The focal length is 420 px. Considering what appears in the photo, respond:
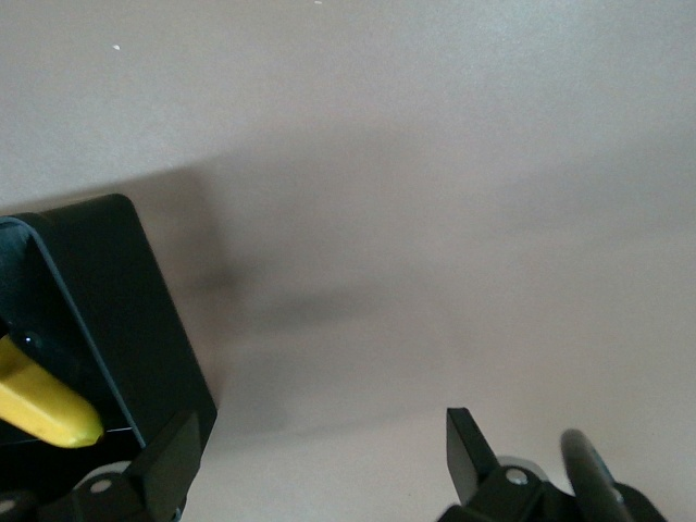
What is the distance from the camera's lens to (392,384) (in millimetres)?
368

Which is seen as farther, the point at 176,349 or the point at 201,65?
the point at 176,349

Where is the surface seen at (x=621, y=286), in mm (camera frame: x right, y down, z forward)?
(205, 18, 315)

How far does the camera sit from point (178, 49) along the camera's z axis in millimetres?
285

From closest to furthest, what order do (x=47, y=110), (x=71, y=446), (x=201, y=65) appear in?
(x=201, y=65) < (x=47, y=110) < (x=71, y=446)

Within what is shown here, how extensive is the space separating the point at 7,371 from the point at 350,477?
30.8 centimetres

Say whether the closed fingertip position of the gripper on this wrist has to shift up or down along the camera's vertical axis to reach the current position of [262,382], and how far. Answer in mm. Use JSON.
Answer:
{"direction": "down", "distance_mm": 49}

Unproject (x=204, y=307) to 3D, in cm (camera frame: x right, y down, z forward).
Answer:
(-12.3, 3.8, 35.5)

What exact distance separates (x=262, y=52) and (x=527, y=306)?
0.27 m

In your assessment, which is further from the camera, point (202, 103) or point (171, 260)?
point (171, 260)

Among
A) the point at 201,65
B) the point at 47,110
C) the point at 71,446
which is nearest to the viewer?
the point at 201,65

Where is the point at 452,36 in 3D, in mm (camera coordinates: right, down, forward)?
(65, -144, 266)

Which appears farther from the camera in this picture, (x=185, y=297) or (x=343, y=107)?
(x=185, y=297)

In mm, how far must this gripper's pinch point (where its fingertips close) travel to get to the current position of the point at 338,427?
247

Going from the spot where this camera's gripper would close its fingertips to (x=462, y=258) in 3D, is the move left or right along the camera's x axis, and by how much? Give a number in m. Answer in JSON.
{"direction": "right", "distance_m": 0.096}

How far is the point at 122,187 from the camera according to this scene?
1.063 ft

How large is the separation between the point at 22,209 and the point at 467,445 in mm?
380

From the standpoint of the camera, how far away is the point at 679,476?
37.4cm

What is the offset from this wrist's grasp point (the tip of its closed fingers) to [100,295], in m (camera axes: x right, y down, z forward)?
(-0.150, -0.039, 0.104)

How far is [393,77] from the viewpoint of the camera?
278mm

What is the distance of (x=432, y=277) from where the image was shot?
0.33 metres

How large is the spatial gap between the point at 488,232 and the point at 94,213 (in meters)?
0.28

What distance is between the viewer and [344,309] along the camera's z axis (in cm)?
34.6

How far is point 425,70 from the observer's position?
27.5 centimetres

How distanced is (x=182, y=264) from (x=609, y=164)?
1.072 ft

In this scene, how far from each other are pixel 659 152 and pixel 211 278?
33.9 cm

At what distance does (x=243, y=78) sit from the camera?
0.29 metres
